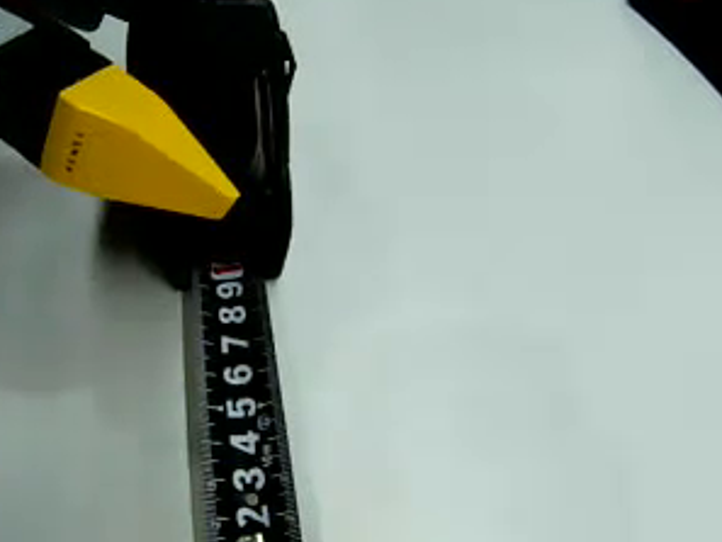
[request] What's the distance to the spot at pixel 572,453 from the camera position? A rough figure will do.
[reply] 0.15 metres
[request] Give me the direct distance from the spot at pixel 117,134 to the spot at pixel 492,44. A rough figure will do.
[reply] 0.27 metres
[request] does the spot at pixel 492,44 exceed 0.46 metres in distance from the camera
Reply YES or NO.
[reply] NO
[request] Determine whether the spot at pixel 256,339 is located at a distance greater than 0.34 metres from the camera. Reply YES or NO.
[reply] NO
[request] I need to know which is nearer the camera, the spot at pixel 426,382 or the spot at pixel 536,64.
[reply] the spot at pixel 426,382
[request] Need the closer of the spot at pixel 117,134 and the spot at pixel 339,219 to the camera.
[reply] the spot at pixel 117,134
